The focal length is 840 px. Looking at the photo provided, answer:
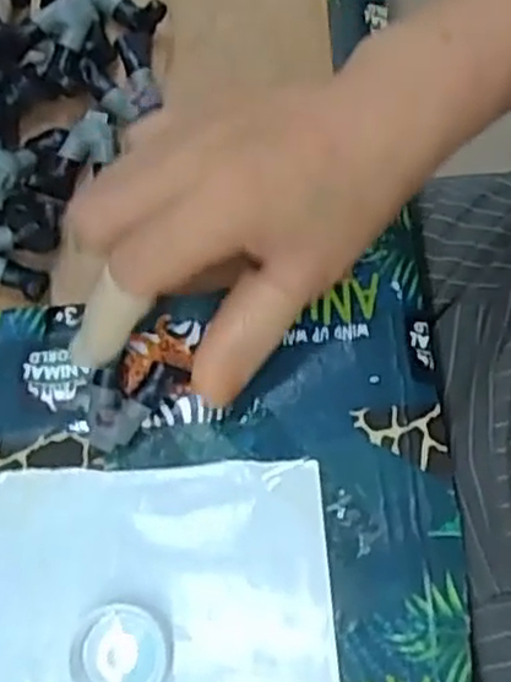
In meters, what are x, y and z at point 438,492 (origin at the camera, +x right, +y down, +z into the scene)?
(0.064, 0.053, 0.303)

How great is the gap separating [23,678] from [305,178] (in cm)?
19.3

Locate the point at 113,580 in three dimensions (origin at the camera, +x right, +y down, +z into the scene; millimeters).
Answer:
(-50, 83, 300)

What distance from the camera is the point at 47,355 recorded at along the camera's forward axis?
320 mm

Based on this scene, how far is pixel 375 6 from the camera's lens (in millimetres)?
351

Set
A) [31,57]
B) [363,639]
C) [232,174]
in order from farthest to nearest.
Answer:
[31,57]
[363,639]
[232,174]

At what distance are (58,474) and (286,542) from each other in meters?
0.086

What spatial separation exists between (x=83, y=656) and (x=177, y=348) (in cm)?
11.0

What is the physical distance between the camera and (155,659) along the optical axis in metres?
0.288

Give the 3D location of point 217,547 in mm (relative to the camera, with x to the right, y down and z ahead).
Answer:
(-14, 72, 302)

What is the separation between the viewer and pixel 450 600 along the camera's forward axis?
29.4cm

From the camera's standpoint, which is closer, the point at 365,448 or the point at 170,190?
the point at 170,190

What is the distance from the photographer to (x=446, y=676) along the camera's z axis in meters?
0.292

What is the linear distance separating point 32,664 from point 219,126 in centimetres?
19.4

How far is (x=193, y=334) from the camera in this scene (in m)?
0.323

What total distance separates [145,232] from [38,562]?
0.125m

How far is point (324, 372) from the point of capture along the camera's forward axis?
1.035ft

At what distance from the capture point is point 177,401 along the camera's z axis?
0.316 m

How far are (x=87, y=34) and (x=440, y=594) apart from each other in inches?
9.83

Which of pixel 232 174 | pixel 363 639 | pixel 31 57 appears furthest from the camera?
pixel 31 57

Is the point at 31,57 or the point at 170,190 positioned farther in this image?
the point at 31,57

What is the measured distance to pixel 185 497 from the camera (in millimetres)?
306
